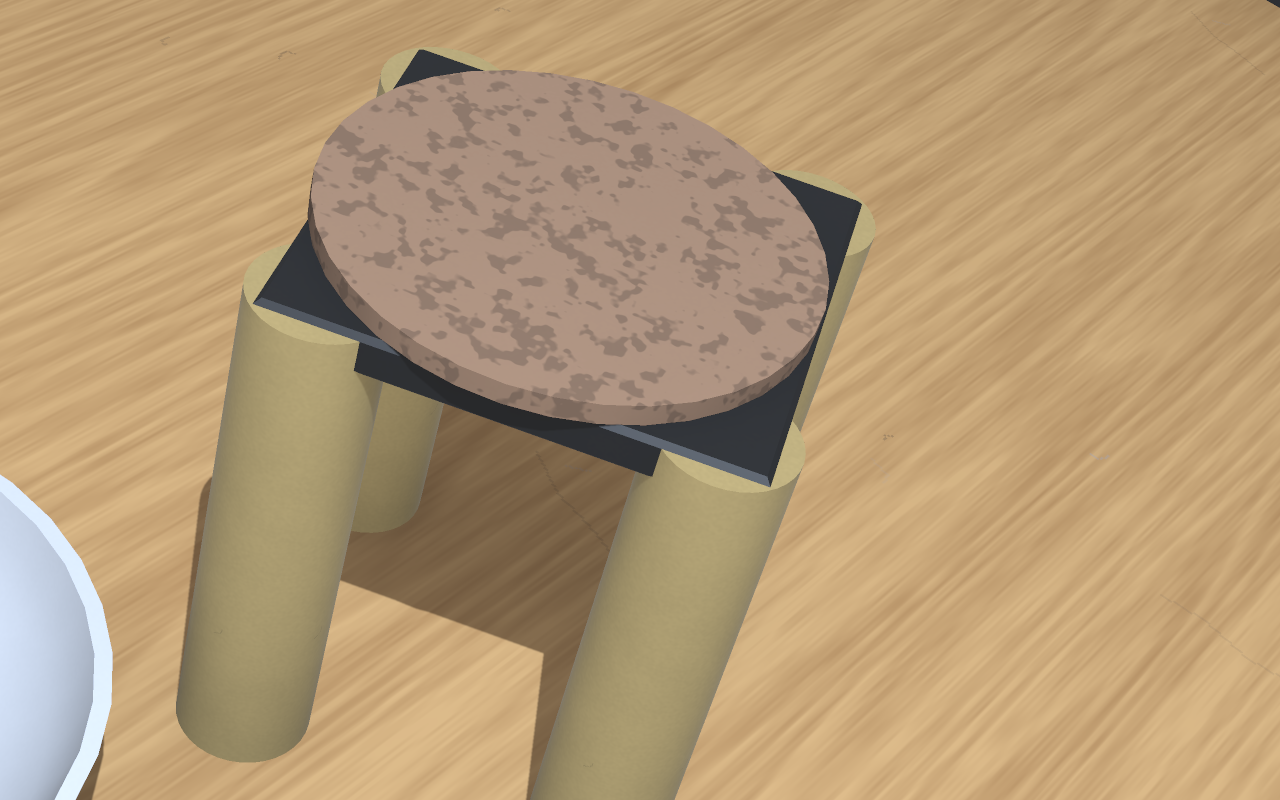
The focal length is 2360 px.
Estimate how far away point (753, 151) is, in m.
0.607
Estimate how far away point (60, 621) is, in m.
0.406
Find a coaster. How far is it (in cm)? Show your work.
Location: (567, 247)
Edges: (312, 178), (822, 317)
Span in pixels = √((822 - 312)² + (317 - 178)²) = 529 px
Real span ≈ 8.6 cm
Depth = focal length × real span / span in pixels = 2360 × 8.6 / 529 = 38.4 cm
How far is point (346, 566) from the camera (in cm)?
46.6
